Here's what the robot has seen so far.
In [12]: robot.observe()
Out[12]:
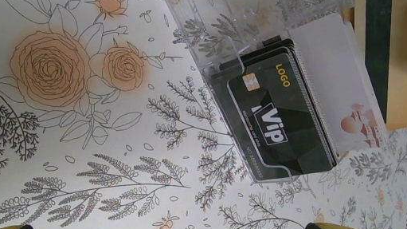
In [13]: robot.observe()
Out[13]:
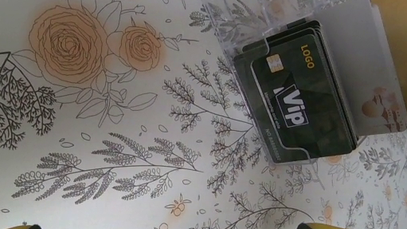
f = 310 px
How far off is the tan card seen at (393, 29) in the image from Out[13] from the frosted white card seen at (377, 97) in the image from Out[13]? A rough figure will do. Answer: The segment joining the frosted white card seen at (377, 97) in the image from Out[13] and the tan card seen at (393, 29) in the image from Out[13] has a length of 43 millimeters.
